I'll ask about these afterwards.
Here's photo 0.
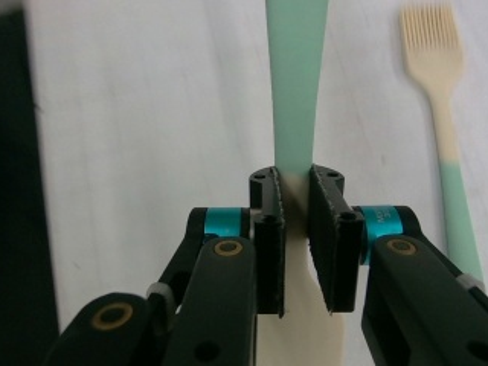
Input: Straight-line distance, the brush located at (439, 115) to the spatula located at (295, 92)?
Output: about 5 inches
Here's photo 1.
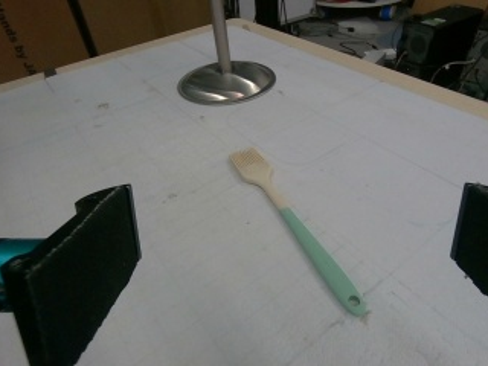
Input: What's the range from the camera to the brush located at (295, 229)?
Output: about 11 inches
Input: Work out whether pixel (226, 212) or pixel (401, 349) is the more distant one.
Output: pixel (226, 212)
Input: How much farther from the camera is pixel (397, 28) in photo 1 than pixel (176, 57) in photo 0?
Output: 87 inches
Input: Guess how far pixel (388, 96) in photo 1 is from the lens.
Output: about 17 inches
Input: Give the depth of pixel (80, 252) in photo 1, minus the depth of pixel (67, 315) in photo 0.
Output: -5 inches
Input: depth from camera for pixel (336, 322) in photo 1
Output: about 8 inches
